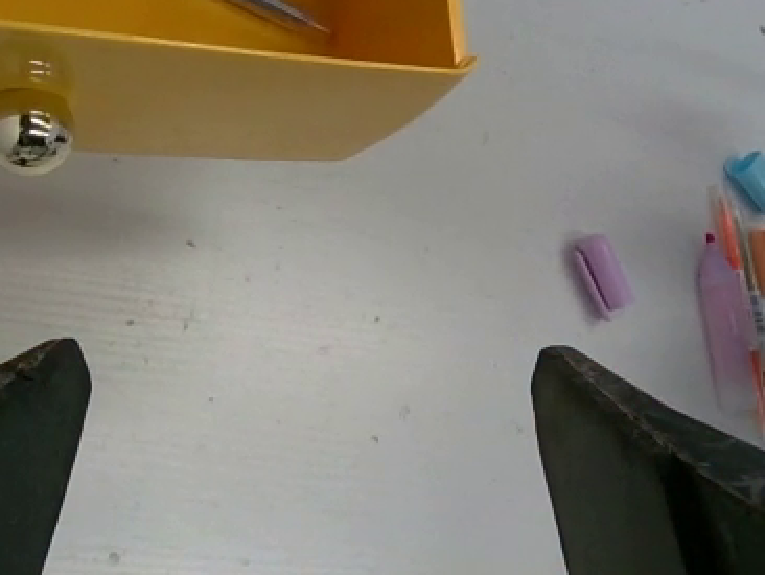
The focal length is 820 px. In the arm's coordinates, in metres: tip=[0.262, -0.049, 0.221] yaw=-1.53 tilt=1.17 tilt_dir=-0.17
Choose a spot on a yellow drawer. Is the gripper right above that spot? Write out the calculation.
Yellow drawer: pixel (207, 97)
Going straight down, the gripper lands at: (99, 417)
Offset right in the image ≈ -0.004 m
Offset up in the image ≈ 0.074 m
Image right, in the arm's axes = (cos(yaw), sin(yaw)) = (cos(-1.53), sin(-1.53)) = (0.041, -0.999)
Image up, in the arm's axes = (-sin(yaw), cos(yaw)) = (0.999, 0.041)
Move = offset right × image right + offset up × image up = -0.004 × (0.041, -0.999) + 0.074 × (0.999, 0.041) = (0.074, 0.007) m
New position = tip + move = (0.262, -0.049) + (0.074, 0.007) = (0.336, -0.042) m
Length of the move = √(0.074² + 0.007²) = 0.074 m
Lined up (within 0.02 m)? 0.074 ≥ 0.02, so no
